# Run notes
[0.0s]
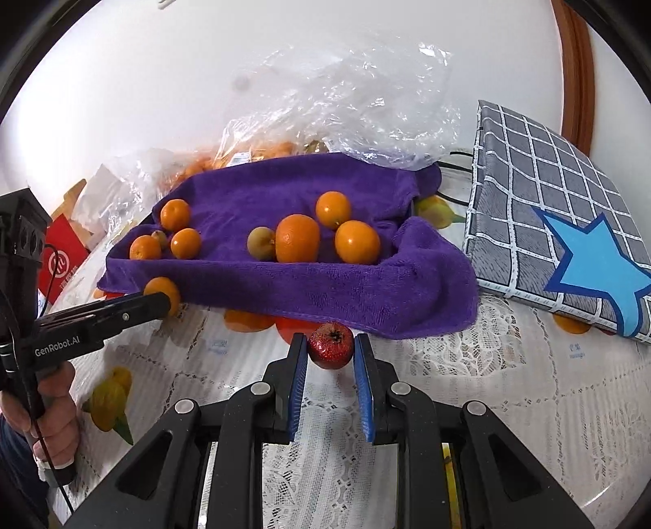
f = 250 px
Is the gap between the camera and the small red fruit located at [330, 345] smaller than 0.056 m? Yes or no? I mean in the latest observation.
No.
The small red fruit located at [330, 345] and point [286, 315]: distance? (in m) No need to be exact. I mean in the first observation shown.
0.06 m.
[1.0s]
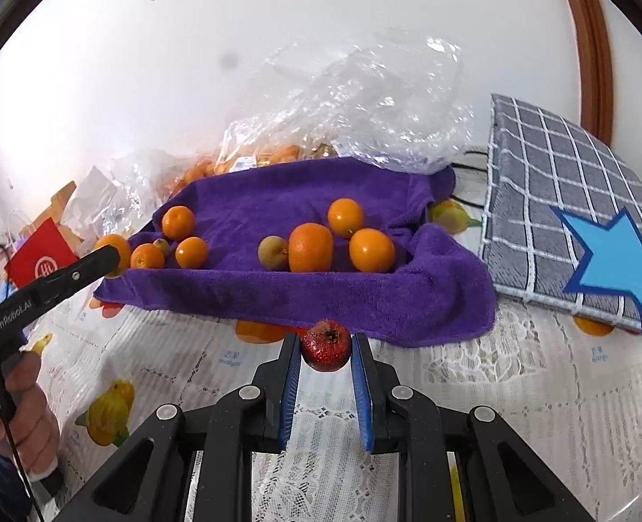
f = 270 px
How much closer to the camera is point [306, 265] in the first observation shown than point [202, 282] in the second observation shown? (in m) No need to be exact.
0.04 m.
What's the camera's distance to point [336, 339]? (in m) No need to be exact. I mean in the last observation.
0.11 m.
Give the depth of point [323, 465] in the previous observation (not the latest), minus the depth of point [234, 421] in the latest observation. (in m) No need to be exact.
0.03 m.
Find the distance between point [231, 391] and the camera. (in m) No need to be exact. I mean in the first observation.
0.13 m.
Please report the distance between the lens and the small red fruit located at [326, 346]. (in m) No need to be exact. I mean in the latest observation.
0.11 m.
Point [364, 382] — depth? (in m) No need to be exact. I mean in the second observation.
0.08 m.
